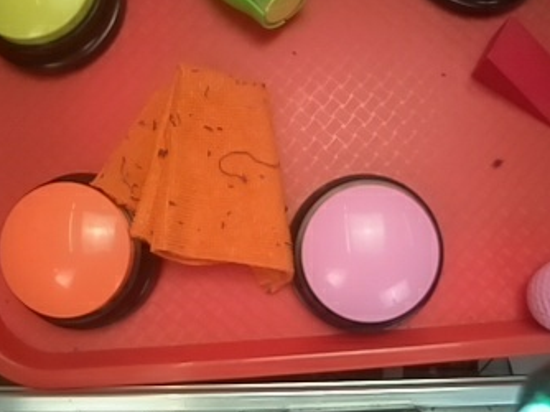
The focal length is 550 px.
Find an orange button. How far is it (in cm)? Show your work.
Position in the image: (68, 251)
Opposite edges: (18, 202), (113, 298)
Span in the image = sqrt((113 - 18)^2 + (298 - 202)^2) = 135 px
Physical span: about 6.8 cm
Distance = focal length * physical span / span in the image = 550 * 6.8 / 135 = 27.7 cm
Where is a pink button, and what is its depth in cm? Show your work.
Position in the image: (368, 251)
Opposite edges: (369, 177), (369, 328)
Span in the image = 328 - 177 = 151 px
Physical span: about 7.6 cm
Distance = focal length * physical span / span in the image = 550 * 7.6 / 151 = 27.7 cm
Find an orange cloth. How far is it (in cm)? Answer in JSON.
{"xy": [205, 177], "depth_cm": 27.9}
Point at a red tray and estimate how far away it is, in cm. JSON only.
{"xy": [307, 350], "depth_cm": 28.9}
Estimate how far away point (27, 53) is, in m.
0.28
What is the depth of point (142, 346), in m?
0.29
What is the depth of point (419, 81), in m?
0.31
